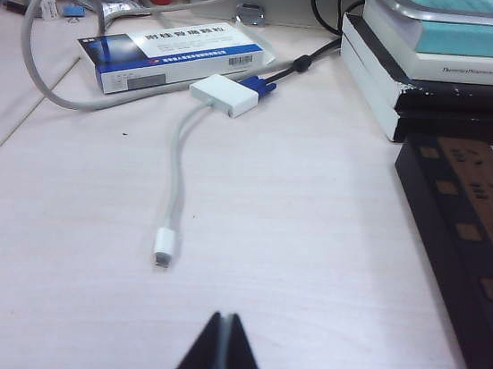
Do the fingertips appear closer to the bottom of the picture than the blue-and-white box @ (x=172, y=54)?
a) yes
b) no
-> a
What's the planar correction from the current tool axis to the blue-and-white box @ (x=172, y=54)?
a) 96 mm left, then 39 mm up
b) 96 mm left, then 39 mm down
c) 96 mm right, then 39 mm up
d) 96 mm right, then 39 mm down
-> b
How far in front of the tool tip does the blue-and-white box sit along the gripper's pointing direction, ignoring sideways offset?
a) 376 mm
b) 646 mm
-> a
